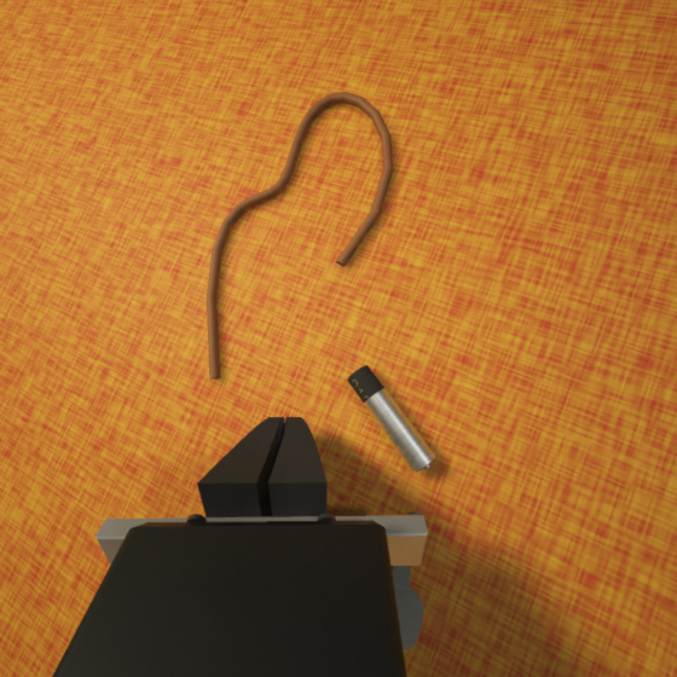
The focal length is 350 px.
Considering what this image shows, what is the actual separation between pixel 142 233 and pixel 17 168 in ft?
0.364

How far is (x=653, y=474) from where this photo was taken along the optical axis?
123 mm

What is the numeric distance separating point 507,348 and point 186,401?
0.470 feet

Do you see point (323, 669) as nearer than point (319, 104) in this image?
Yes

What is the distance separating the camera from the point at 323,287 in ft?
0.531

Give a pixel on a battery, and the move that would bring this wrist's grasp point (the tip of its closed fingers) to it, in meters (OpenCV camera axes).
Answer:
[392,420], offset (0.042, -0.004, -0.008)

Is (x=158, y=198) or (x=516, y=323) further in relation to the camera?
(x=158, y=198)

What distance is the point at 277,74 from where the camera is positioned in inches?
7.46

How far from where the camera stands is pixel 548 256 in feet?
0.469

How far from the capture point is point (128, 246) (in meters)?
0.190

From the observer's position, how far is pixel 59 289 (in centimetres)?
19.5

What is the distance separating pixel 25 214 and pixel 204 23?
155 millimetres

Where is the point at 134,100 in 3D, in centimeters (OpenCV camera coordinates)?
(-12.1, -14.1, 20.9)

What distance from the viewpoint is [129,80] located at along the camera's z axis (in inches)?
8.38

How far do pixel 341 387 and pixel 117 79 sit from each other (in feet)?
0.767

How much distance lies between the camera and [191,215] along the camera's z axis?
185 mm

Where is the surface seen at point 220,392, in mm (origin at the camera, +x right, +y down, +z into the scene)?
(-55, 25, 163)

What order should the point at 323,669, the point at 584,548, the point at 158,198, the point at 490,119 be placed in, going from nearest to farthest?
the point at 323,669, the point at 584,548, the point at 490,119, the point at 158,198
